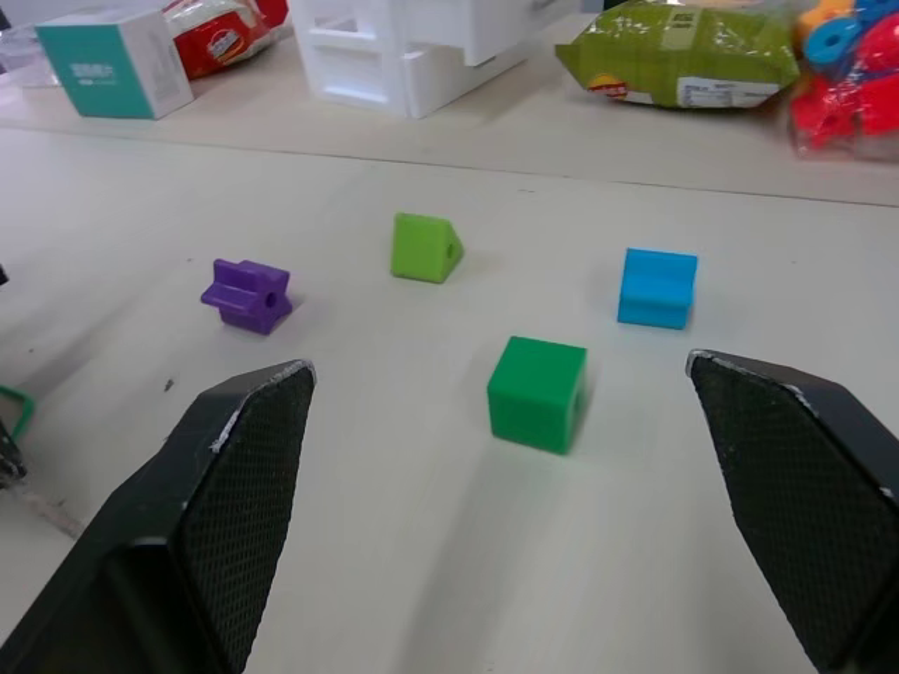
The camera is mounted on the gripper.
Exceeds 0.05 metres in width: the small blue plastic block seen at x=656, y=281? (Y/N) N
Across, is the purple block seen at x=247, y=291 bigger than 0.06 metres? (Y/N) N
How distant is the small blue plastic block seen at x=656, y=281 from the purple block seen at x=247, y=291? Use m. Roughly is fine. Tell me briefly. Around 0.18 metres, point to point.
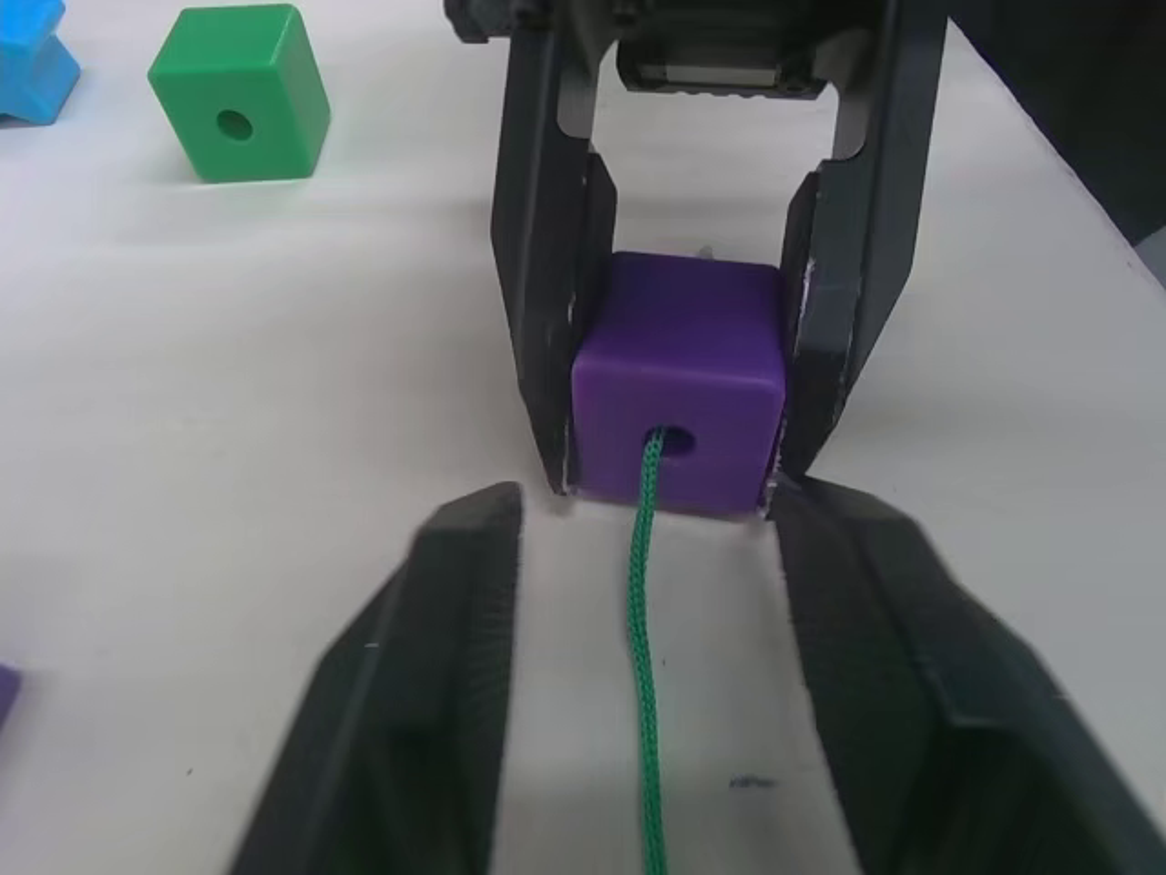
How distant is the purple block seen at x=682, y=347 from the blue block seen at x=39, y=68? Use m. Roughly is fine. Tell me briefly. Around 0.21 metres, point to point.
